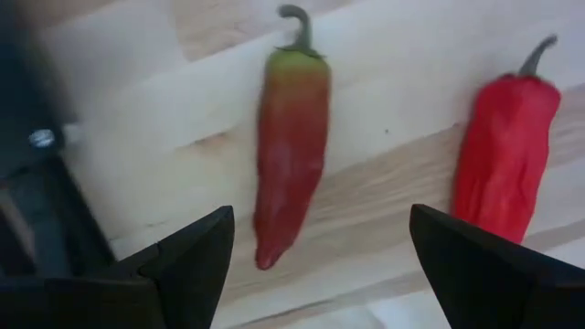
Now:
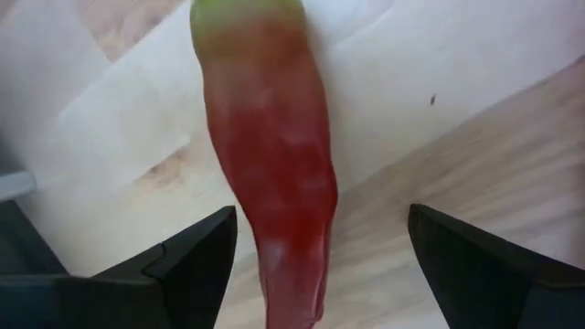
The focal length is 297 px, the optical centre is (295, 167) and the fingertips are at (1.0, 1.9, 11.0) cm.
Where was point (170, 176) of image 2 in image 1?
[211, 149]
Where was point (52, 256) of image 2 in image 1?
[78, 195]
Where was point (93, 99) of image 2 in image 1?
[164, 83]
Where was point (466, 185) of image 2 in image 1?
[392, 181]
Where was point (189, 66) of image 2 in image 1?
[247, 81]
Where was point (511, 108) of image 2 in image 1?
[422, 142]
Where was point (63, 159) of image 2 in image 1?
[120, 121]
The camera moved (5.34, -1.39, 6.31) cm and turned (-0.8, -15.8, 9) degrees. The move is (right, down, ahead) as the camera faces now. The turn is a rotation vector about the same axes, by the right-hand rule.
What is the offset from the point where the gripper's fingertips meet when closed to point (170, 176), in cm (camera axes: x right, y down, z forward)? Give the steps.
Match in image 1: (211, 149)
Lens distortion: small
Without the rotation = (211, 149) rotated by (0.8, 15.8, -9) degrees = (293, 152)
Shift in x = 293 - 170 = 123 px
Pixels from centre = 293 - 295 = -2 px
Depth = (focal length × move right - pixels from centre × move ahead) / shift = (297 × 5.34 - (-2) × 6.31) / 123 = (1585.98 - (-12.62)) / 123 = 1598.6 / 123 = 13.0 cm
Right of the camera = (x - centre x) × depth / focal length = (170 - 295) × 13.0 / 297 = -5.5 cm
Down from the camera = (y - centre y) × depth / focal length = (176 - 167) × 13.0 / 297 = 0.4 cm
From the fingertips = (right, down, depth) - fingertips = (-5.5, 0.4, 13.0) - (1.0, 1.9, 11.0) = (-6.5, -1.5, 2.0) cm
Between the fingers? no
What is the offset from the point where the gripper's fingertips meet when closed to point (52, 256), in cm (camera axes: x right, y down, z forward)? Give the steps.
Match in image 1: (78, 195)
Lens distortion: small
Without the rotation = (78, 195) rotated by (0.8, 15.8, -9) degrees = (190, 210)
Shift in x = 190 - 52 = 138 px
Pixels from centre = 190 - 295 = -105 px
Depth = (focal length × move right - pixels from centre × move ahead) / shift = (297 × 5.34 - (-105) × 6.31) / 138 = (1585.98 - (-662.55)) / 138 = 2248.53 / 138 = 16.3 cm
Right of the camera ≈ -13.5 cm
Down from the camera ≈ 4.9 cm
From the fingertips = (right, down, depth) - fingertips = (-13.5, 4.9, 16.3) - (1.0, 1.9, 11.0) = (-14.5, 3.0, 5.3) cm
Between the fingers? no
